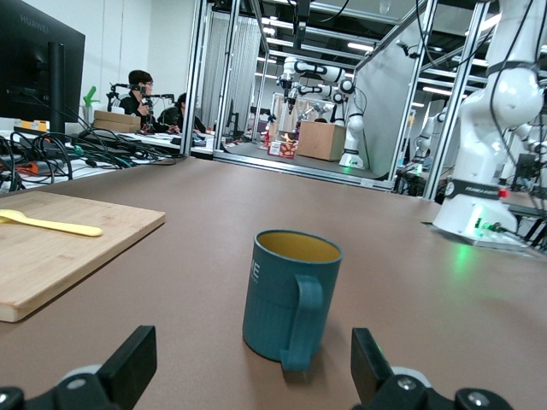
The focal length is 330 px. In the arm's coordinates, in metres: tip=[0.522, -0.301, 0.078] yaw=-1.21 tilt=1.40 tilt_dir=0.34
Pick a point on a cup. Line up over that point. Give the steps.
Cup: at (295, 265)
Spot straight below the gripper: below the picture
Error right in the picture ~ 0.025 m
Error up in the picture ~ 0.093 m
Picture right, in the arm's axes = (cos(yaw), sin(yaw)) = (cos(-1.21), sin(-1.21)) = (0.353, -0.936)
Picture up, in the arm's axes = (-sin(yaw), cos(yaw)) = (0.936, 0.353)
Move = error right * picture right + error up * picture up = 0.025 * (0.353, -0.936) + 0.093 * (0.936, 0.353) = (0.096, 0.009) m
New position = tip + move = (0.522, -0.301) + (0.096, 0.009) = (0.618, -0.292) m
Length of the move = sqrt(0.096**2 + 0.009**2) = 0.096 m
Lined up before moving (within 0.02 m)? 0.096 >= 0.02, so no
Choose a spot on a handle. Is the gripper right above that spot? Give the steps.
Handle: at (297, 358)
Spot straight below the gripper: below the picture
Error right in the picture ~ 0.037 m
Error up in the picture ~ 0.072 m
Picture right, in the arm's axes = (cos(yaw), sin(yaw)) = (cos(-1.21), sin(-1.21)) = (0.353, -0.936)
Picture up, in the arm's axes = (-sin(yaw), cos(yaw)) = (0.936, 0.353)
Move = error right * picture right + error up * picture up = 0.037 * (0.353, -0.936) + 0.072 * (0.936, 0.353) = (0.080, -0.009) m
New position = tip + move = (0.522, -0.301) + (0.080, -0.009) = (0.602, -0.310) m
Length of the move = sqrt(0.080**2 + (-0.009)**2) = 0.081 m
Lined up (within 0.02 m)? 0.081 >= 0.02, so no
